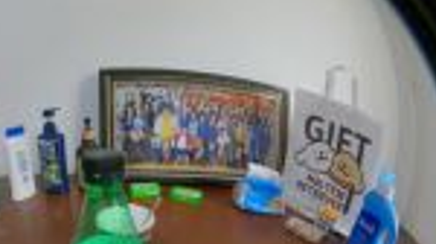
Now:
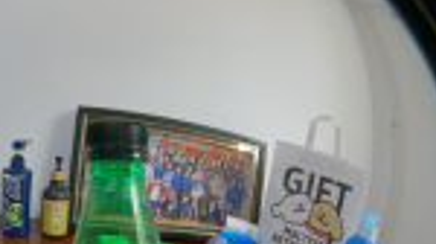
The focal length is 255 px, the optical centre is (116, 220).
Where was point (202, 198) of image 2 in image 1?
[228, 145]
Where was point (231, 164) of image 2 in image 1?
[254, 111]
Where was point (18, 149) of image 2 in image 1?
[49, 117]
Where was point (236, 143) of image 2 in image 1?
[259, 91]
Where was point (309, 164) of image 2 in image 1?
[328, 113]
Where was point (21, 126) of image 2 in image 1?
[49, 93]
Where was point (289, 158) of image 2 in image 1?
[309, 106]
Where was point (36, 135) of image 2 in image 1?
[64, 100]
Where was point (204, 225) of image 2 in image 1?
[232, 170]
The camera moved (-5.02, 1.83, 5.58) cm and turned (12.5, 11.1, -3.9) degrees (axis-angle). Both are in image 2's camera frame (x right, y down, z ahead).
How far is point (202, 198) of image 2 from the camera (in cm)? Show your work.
In image 1: (228, 145)
Lens distortion: too large to triangulate
Depth ≈ 74.0 cm
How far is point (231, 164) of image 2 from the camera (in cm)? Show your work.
In image 1: (254, 111)
Lens distortion: too large to triangulate
Depth ≈ 74.0 cm
